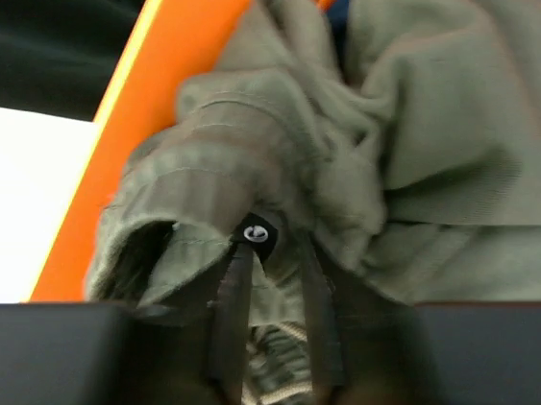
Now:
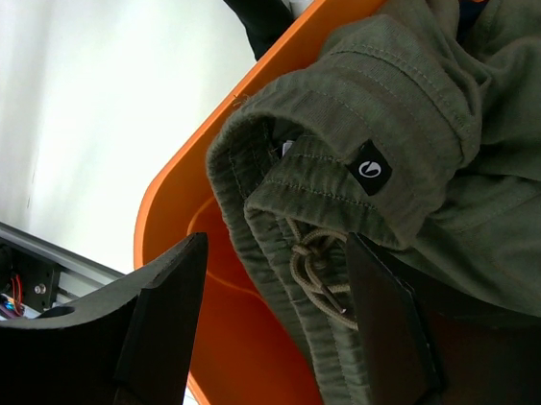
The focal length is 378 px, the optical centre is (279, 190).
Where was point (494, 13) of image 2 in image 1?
[361, 13]
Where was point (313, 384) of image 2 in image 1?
out of view
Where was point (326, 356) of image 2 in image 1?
out of view
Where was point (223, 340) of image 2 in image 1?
out of view
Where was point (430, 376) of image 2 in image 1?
on the gripper
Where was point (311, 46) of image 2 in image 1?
[153, 112]
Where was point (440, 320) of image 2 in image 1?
on the gripper
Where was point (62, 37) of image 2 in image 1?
out of view
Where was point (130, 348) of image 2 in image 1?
on the gripper
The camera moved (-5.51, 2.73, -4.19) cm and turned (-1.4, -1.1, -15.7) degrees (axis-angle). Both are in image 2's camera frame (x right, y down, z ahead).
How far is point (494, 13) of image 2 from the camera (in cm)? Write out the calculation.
In image 1: (361, 13)
Lens distortion: small
Without the rotation = (361, 13) rotated by (1.4, 1.1, 15.7) degrees = (416, 31)
Parallax in x = 416 − 494 = -78 px
Pixels from centre = 416 − 279 = 137 px
Depth = (focal length × move right − pixels from centre × move ahead) / parallax = (378 × (-5.51) − 137 × (-4.19)) / (-78) = (-2082.78 − (-574.03)) / (-78) = -1508.75 / (-78) = 19.3 cm
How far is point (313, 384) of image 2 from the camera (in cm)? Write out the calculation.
In image 1: out of view, so can't triangulate
Depth by eye ≈ 26.3 cm
